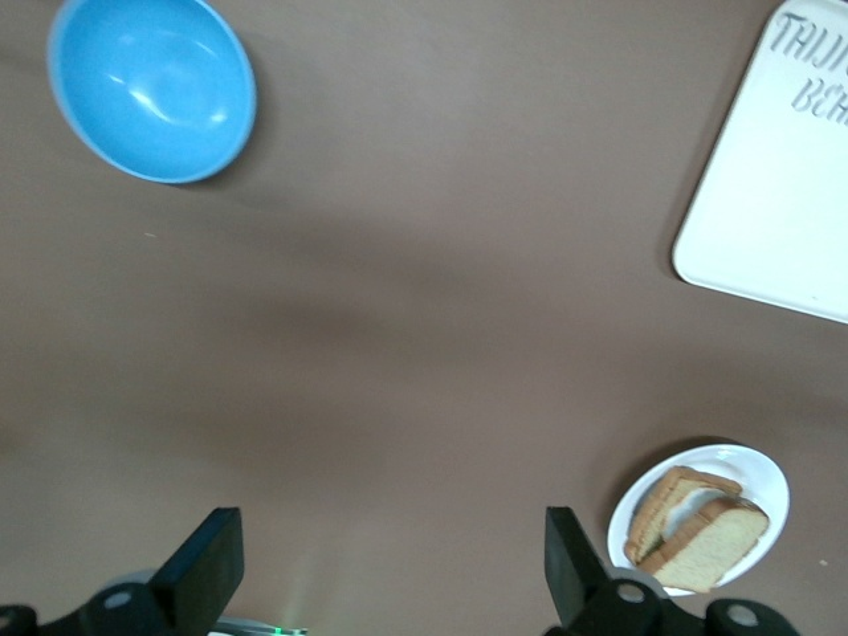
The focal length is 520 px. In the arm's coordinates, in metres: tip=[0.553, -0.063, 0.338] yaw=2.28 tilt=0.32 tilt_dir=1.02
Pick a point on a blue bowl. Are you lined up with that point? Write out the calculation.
Blue bowl: at (151, 76)
Going straight down, the gripper lands at: (379, 253)
Offset right in the picture ≈ -0.166 m
Offset up in the picture ≈ 0.153 m
Picture right, in the arm's axes = (cos(yaw), sin(yaw)) = (cos(2.28), sin(2.28)) = (-0.651, 0.759)
Picture up, in the arm's axes = (-sin(yaw), cos(yaw)) = (-0.759, -0.651)
Move = offset right × picture right + offset up × picture up = -0.166 × (-0.651, 0.759) + 0.153 × (-0.759, -0.651) = (-0.008, -0.226) m
Goal = tip + move = (0.553, -0.063) + (-0.008, -0.226) = (0.545, -0.289) m
Distance to move = √((-0.008)² + (-0.226)²) = 0.226 m
Lined up (within 0.02 m)? 0.226 ≥ 0.02, so no
